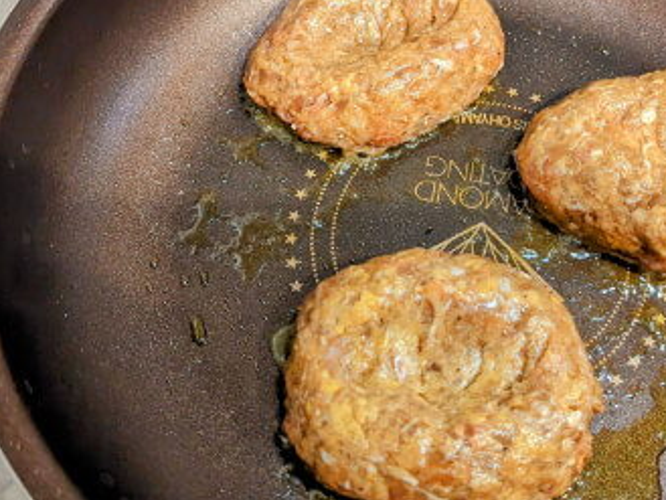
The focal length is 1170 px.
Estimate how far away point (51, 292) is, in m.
0.324
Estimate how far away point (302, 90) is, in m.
0.351
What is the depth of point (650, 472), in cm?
32.3
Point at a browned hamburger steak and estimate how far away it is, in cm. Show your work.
Pixel: (442, 387)
Edges: (292, 355), (588, 420)
Span in the image = √((588 - 292)² + (420 - 355)²) = 303 px
True span ≈ 8.0 cm
Depth = focal length · true span / span in the image = 1170 · 8.0 / 303 = 30.9 cm
